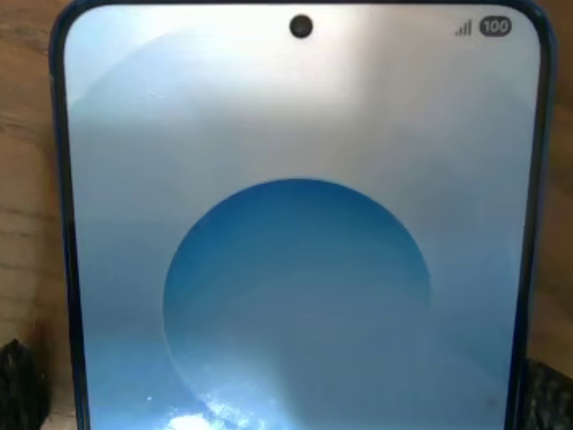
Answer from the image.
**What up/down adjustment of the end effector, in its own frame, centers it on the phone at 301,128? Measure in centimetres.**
4.7 centimetres up

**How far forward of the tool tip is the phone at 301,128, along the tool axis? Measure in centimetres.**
1.0 centimetres

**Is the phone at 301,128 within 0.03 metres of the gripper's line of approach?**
no

